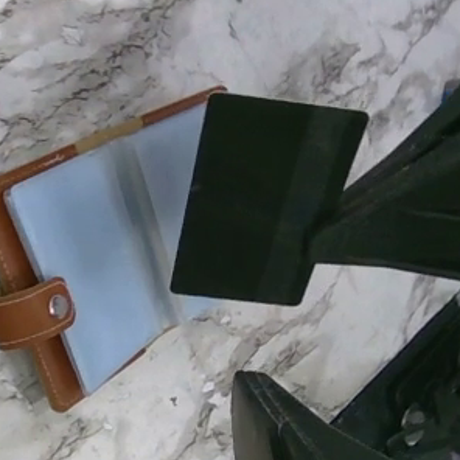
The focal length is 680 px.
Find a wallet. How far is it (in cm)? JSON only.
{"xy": [83, 215], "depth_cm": 29.1}
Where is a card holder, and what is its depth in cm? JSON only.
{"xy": [31, 310], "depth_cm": 26.3}
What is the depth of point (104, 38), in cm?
30.6
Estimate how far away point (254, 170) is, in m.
0.23
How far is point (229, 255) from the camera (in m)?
0.25
